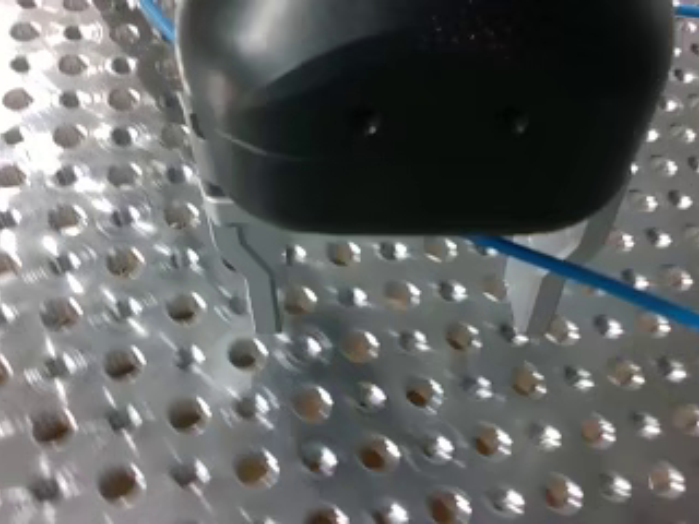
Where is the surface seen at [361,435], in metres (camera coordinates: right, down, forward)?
(0.003, 0.041, 0.156)

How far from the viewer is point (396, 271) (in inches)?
7.17

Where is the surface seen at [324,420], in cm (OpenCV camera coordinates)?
(-0.6, 3.8, 15.6)

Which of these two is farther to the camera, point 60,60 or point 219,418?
point 60,60

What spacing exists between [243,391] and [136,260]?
0.045 m

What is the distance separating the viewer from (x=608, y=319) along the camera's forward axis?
18.5 cm

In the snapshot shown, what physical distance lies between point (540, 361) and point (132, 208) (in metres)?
0.116

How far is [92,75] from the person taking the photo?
201 millimetres

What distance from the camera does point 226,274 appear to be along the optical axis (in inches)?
6.80

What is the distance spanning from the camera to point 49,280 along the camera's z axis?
16.4 centimetres

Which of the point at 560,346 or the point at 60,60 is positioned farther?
the point at 60,60

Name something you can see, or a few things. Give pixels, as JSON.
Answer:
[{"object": "blue cable", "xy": [669, 313]}]

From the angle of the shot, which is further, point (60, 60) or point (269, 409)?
point (60, 60)

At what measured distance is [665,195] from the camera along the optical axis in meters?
0.215

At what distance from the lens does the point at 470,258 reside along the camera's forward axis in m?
0.189

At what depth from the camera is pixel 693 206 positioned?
0.704 feet

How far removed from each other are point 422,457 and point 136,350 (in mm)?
73

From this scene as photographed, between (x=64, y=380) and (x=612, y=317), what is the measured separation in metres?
0.144
